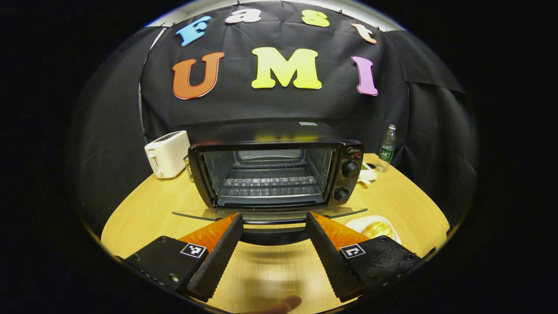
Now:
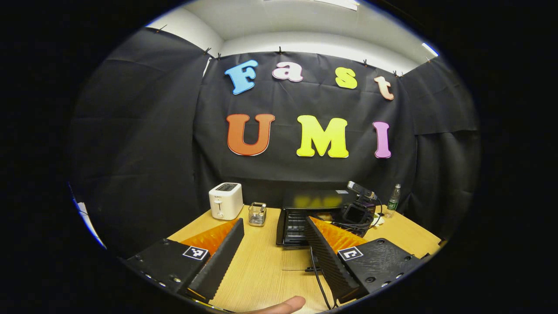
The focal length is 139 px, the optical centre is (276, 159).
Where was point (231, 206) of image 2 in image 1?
[167, 159]
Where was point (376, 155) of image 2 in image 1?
[358, 89]
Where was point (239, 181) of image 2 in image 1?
[187, 128]
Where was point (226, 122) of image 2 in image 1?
[171, 72]
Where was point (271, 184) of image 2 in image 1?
[223, 128]
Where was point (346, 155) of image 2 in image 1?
[318, 86]
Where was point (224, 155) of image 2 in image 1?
[171, 105]
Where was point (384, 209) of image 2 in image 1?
[374, 160]
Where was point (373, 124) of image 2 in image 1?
[352, 58]
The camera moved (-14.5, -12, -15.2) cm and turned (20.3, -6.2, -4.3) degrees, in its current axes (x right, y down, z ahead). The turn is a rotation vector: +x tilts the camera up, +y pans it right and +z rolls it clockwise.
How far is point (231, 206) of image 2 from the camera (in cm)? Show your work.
Same point in image 1: (167, 159)
Lens distortion: too large to triangulate
Depth ≈ 55.6 cm
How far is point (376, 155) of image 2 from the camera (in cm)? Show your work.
Same point in image 1: (358, 89)
Lens distortion: too large to triangulate
Depth ≈ 73.8 cm
